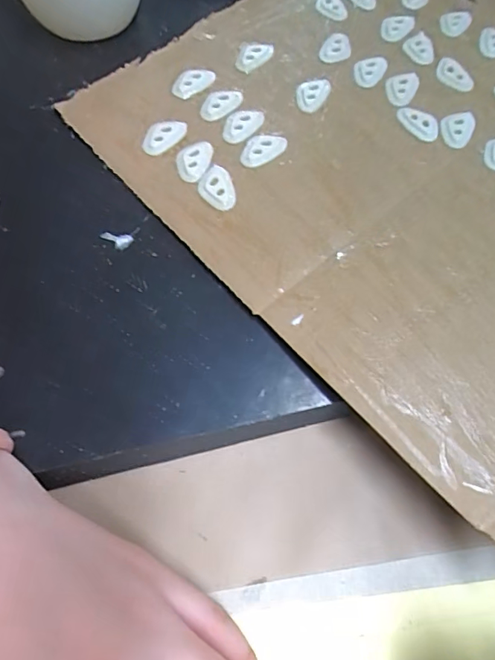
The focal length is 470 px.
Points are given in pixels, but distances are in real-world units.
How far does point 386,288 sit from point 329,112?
106mm

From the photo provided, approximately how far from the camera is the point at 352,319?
0.203m

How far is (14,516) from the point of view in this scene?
0.156m

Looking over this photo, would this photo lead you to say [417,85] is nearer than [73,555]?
No

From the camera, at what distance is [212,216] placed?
226 millimetres

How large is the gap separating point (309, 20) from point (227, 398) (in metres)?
0.238

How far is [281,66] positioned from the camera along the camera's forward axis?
0.265 m

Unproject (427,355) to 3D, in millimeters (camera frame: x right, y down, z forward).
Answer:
(75, 11, 196)

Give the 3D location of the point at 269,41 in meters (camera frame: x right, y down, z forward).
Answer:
(0.013, -0.166, 0.273)

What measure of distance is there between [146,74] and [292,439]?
0.693 ft

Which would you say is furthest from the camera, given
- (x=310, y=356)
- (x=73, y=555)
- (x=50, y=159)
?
(x=50, y=159)

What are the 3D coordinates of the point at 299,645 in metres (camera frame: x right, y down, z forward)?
(0.020, 0.123, 0.185)

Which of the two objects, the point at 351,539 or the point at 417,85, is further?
the point at 417,85

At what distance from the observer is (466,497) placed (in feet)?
0.570

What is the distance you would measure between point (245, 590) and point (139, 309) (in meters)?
0.125

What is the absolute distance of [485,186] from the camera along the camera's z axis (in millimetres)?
234

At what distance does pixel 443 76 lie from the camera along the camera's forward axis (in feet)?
0.866

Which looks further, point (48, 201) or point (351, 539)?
point (48, 201)

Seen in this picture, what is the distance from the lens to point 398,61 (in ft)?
0.877

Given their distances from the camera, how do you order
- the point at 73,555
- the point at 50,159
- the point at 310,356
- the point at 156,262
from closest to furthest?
the point at 73,555 → the point at 310,356 → the point at 156,262 → the point at 50,159

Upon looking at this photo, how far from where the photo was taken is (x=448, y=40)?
276 mm

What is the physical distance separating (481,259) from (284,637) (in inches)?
7.11

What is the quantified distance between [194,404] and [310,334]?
57 millimetres
